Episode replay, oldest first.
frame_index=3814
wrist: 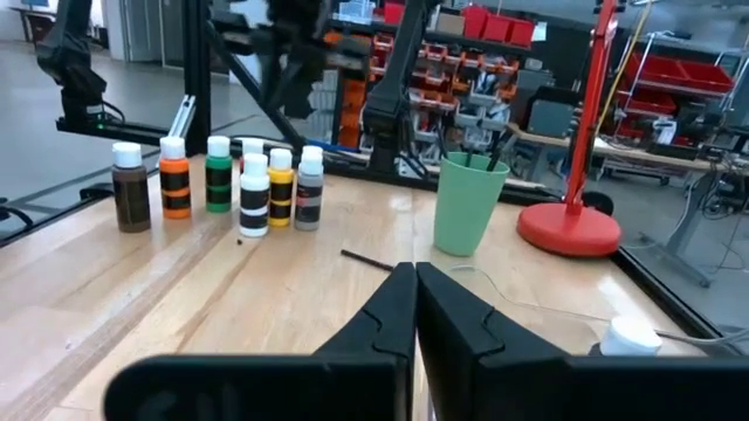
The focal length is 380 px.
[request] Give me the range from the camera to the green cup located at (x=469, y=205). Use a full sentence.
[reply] The camera sees the green cup located at (x=469, y=205) at a depth of 47 centimeters.
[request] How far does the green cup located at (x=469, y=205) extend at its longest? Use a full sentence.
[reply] The physical length of the green cup located at (x=469, y=205) comes to roughly 14 centimeters.
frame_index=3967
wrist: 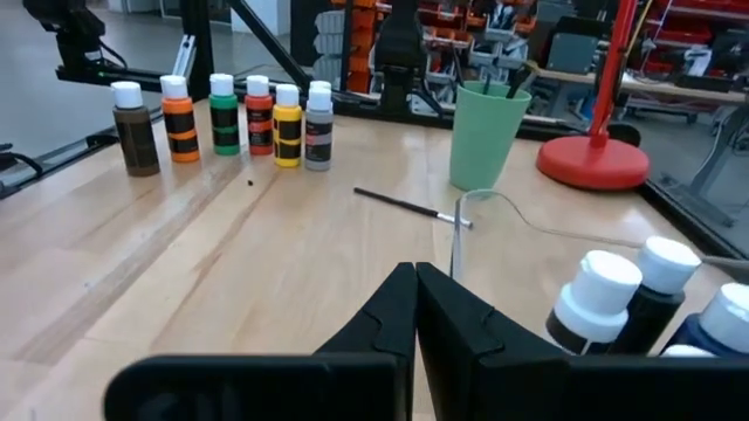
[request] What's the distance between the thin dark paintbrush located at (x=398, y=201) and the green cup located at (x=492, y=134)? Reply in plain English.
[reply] Straight-line distance, the thin dark paintbrush located at (x=398, y=201) to the green cup located at (x=492, y=134): 13 centimeters.
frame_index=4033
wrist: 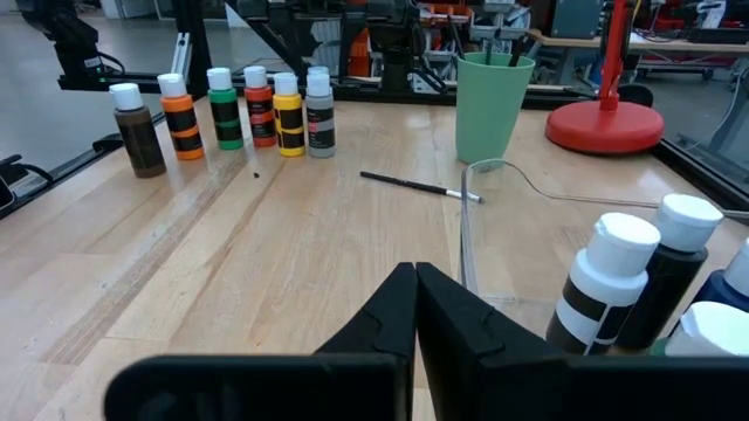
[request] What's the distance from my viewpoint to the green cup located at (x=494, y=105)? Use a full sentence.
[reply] The range from the camera to the green cup located at (x=494, y=105) is 43 centimeters.
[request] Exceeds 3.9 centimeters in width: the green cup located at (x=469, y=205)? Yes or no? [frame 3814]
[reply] Yes.
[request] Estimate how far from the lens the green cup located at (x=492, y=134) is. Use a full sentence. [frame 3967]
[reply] The estimated depth of the green cup located at (x=492, y=134) from the camera is 44 centimeters.
